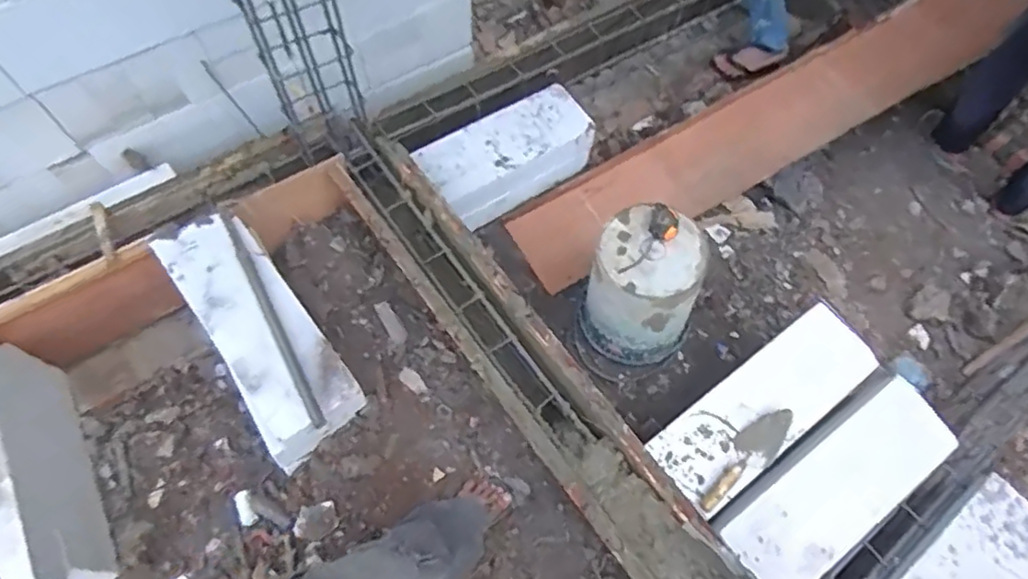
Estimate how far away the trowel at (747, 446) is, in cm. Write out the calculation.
Endpoints: (699, 501), (792, 412)
Real span ≈ 27.5 cm
Apparent span = sqrt((792 - 699)^2 + (501 - 412)^2) = 129 px
Focal length ≈ 610 px
Distance from the camera = focal length * real span / apparent span = 610 * 27.5 / 129 = 130.0 cm
